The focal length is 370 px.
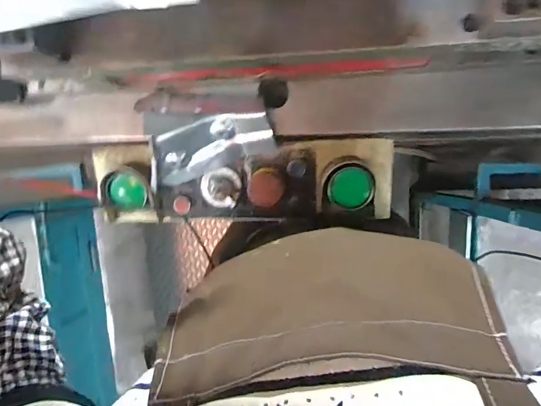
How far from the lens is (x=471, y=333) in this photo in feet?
0.796

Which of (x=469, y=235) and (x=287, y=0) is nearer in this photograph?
(x=287, y=0)

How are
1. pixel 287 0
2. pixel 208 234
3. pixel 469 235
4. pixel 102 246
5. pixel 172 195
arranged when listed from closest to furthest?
pixel 287 0
pixel 172 195
pixel 208 234
pixel 469 235
pixel 102 246

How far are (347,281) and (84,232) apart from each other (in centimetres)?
98.7

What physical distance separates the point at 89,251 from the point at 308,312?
0.993m

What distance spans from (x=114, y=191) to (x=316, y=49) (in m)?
0.434

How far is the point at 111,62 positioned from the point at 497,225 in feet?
3.025

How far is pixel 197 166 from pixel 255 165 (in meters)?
0.096

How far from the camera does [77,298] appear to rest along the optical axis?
1032 mm

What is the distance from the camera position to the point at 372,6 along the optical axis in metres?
0.415

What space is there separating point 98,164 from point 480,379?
616 millimetres

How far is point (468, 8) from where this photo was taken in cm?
41.0

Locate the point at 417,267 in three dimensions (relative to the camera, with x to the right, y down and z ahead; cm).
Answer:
(12.2, 5.4, 30.6)

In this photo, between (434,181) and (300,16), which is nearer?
(300,16)

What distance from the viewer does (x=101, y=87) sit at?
0.585 m

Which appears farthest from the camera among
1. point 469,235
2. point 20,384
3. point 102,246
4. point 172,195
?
point 102,246

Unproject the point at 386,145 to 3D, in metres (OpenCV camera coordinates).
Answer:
(0.180, -0.088, 0.570)

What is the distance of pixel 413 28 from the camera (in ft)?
1.362

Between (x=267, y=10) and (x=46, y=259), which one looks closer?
(x=267, y=10)

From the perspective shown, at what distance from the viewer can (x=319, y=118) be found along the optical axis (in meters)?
0.591

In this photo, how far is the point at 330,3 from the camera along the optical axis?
418mm

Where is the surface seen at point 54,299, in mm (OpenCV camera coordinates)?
(-560, 252, 958)

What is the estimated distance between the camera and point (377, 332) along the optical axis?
9.72 inches
